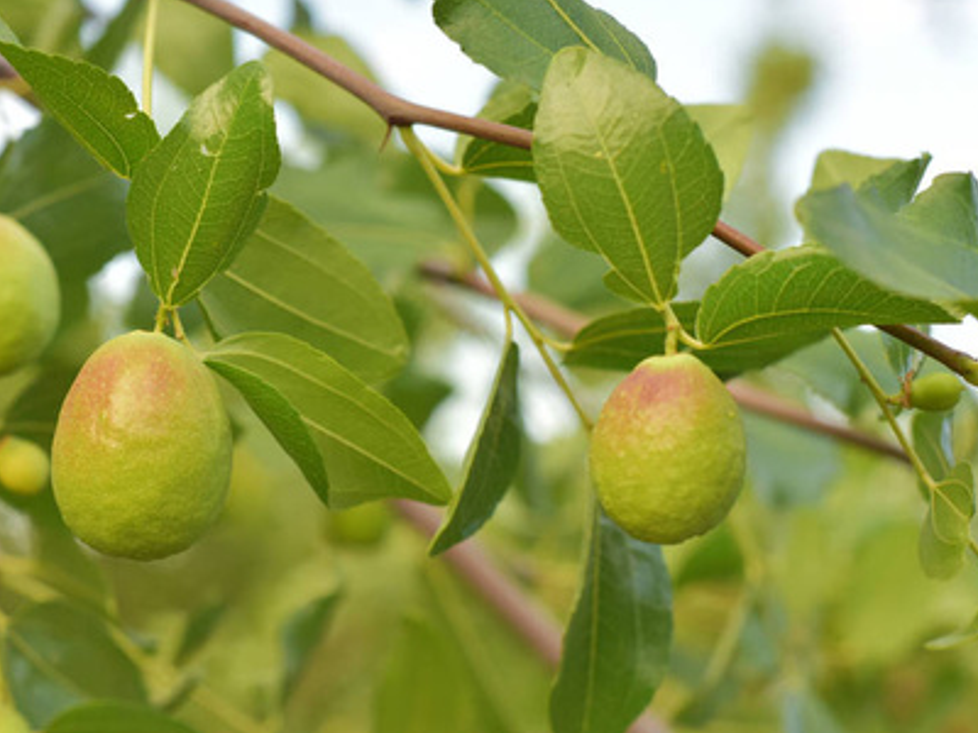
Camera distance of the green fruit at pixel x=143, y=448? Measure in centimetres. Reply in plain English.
The green fruit at pixel x=143, y=448 appears at a camera distance of 23.7 cm.
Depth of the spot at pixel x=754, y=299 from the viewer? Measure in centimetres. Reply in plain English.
In camera coordinates, the spot at pixel x=754, y=299 has a depth of 24.1 cm.
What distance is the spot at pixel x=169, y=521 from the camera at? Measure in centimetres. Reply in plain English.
The camera is separated from the spot at pixel x=169, y=521 by 23.8 cm.
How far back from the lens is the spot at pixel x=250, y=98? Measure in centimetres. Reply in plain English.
Relative to the camera, the spot at pixel x=250, y=98 sits at a depth of 23.8 cm.
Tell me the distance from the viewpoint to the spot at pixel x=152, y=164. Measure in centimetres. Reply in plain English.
The camera sees the spot at pixel x=152, y=164 at a depth of 24.0 cm.
